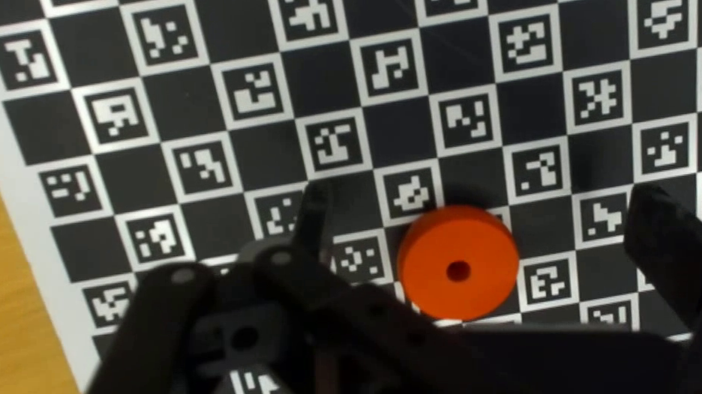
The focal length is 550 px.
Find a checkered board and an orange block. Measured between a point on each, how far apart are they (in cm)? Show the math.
Checkered board: pixel (398, 127), depth ≈ 16.4 cm
Orange block: pixel (457, 240), depth ≈ 16.4 cm
Difference in the image plane ≈ 3.8 cm
Depth difference = 16.4 - 16.4 = 0.0 cm
Straight-line distance = √(difference in the image plane² + depth difference²) = √(3.8² + 0.0²) = 3.8 cm
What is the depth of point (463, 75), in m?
0.160
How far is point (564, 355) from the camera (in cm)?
9.0
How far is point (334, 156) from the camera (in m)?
0.165
